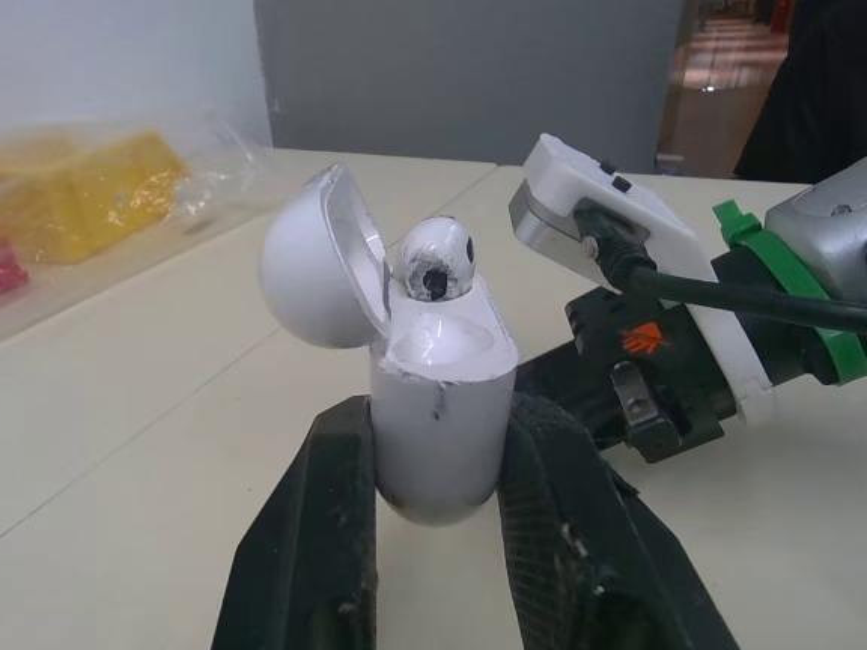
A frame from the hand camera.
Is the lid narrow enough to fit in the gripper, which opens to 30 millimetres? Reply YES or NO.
YES
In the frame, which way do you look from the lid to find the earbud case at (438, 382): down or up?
down
